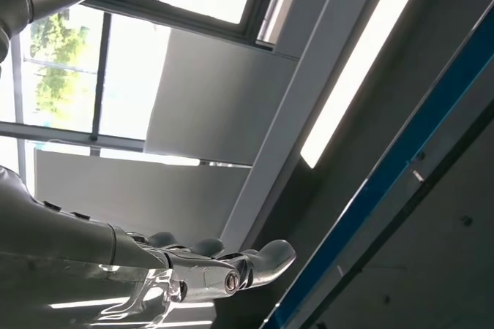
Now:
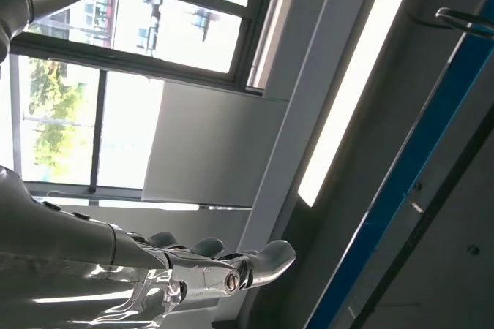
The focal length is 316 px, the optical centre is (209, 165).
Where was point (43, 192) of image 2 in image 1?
[45, 138]
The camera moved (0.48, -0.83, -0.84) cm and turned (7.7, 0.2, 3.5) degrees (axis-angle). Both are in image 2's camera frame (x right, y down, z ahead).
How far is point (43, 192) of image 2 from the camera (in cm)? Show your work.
Match in image 1: (45, 138)
Lens distortion: small
Without the rotation = (45, 138) rotated by (-7.7, -0.2, -3.5) degrees = (44, 191)
Disparity in x = 44 - 43 = 1 px, too small to triangulate
Estimated depth ~ 177.9 cm
